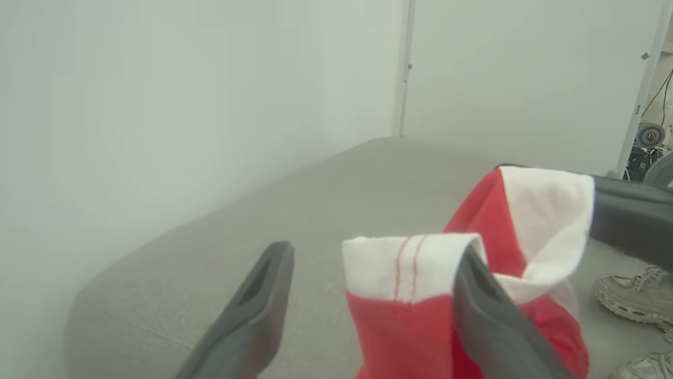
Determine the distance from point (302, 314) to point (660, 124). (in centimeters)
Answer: 170.9 cm
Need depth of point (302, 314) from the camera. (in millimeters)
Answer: 425 mm
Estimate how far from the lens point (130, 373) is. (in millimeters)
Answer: 429 mm
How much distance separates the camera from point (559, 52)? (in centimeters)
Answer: 114.6 cm
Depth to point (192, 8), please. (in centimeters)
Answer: 73.0 cm
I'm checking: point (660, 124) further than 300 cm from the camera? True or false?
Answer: false
